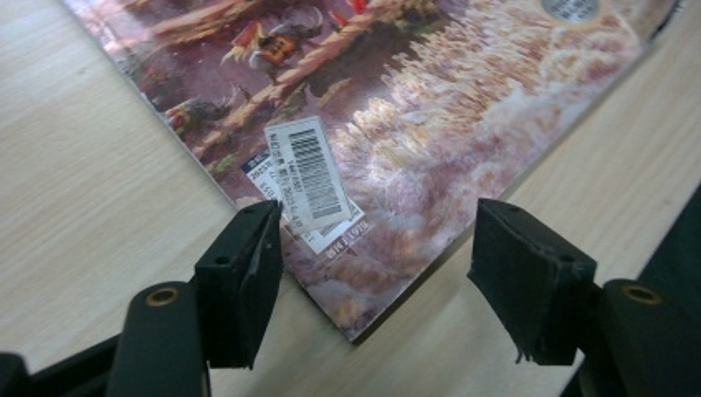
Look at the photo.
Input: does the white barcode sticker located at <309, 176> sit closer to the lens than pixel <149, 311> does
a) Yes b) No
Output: b
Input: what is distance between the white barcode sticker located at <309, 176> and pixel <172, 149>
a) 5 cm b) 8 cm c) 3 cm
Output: a
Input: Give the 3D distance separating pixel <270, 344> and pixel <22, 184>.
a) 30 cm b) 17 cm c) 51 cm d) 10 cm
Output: d
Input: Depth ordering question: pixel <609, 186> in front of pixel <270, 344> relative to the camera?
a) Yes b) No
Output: b
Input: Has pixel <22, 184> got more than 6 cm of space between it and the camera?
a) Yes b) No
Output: a
